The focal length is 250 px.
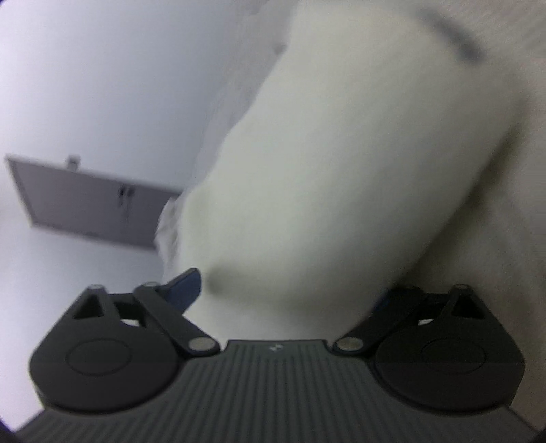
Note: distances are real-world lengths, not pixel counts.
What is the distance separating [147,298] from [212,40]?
3.624ft

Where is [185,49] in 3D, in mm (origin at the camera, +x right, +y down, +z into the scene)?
(-390, -706, 864)

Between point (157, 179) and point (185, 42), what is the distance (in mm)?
903

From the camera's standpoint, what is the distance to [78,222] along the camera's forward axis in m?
1.723

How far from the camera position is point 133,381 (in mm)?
40

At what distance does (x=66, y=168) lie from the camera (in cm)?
126.3

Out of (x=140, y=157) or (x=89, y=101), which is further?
(x=140, y=157)

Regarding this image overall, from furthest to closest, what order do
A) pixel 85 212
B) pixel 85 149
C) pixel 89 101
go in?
pixel 85 212 > pixel 85 149 > pixel 89 101

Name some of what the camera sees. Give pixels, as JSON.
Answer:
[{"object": "fleece garment", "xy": [341, 170]}]

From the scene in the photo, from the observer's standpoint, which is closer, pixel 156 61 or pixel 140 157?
pixel 156 61

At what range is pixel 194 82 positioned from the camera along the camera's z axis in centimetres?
100.5

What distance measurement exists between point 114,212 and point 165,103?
3.567 ft

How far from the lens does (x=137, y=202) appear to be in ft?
5.350

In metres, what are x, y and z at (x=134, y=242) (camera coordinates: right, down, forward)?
(-1.277, 0.247, 2.022)

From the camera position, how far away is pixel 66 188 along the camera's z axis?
1.405m

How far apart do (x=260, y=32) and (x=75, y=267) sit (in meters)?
2.474

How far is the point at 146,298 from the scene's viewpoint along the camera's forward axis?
0.077 m

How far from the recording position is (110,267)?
198.3 cm
